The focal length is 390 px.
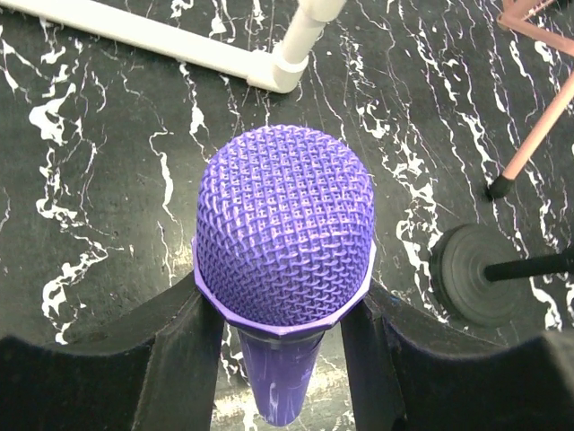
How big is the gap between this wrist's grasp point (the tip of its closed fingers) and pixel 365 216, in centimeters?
6.3

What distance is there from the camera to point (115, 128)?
0.345m

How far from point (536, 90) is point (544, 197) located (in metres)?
0.149

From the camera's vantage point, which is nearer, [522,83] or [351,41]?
[351,41]

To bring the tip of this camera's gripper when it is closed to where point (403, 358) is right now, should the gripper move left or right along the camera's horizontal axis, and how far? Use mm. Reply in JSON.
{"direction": "right", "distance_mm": 22}

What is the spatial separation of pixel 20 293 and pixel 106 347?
0.949 feet

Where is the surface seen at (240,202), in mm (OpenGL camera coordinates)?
(-10, 3, -88)

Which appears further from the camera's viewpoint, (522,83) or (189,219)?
(522,83)

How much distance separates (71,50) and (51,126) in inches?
3.01

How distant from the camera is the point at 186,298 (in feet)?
0.330

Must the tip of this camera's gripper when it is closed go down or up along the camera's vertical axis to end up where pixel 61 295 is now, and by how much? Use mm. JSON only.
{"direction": "down", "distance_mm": 44}

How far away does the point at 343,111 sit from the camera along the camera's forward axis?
41.4 centimetres

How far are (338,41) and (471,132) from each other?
188 mm

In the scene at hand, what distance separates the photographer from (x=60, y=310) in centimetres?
29.9

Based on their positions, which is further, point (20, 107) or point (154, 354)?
point (20, 107)

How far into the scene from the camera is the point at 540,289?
427mm

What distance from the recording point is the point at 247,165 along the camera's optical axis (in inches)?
3.61

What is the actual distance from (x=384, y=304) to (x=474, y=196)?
0.388 m

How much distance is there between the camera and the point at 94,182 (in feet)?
1.081

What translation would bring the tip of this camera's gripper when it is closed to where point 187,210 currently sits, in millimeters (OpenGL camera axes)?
(-86, 24, -196)

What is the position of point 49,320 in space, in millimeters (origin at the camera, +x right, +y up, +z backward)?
(-183, -81, -296)

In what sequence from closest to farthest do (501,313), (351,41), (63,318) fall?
(63,318)
(501,313)
(351,41)

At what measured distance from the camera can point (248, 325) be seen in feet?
0.324

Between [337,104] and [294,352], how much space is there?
1.112 ft

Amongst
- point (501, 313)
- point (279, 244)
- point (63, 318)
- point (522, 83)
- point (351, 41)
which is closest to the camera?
point (279, 244)

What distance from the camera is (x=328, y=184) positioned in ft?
0.293

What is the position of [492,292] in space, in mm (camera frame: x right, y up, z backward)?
(207, -77, -386)
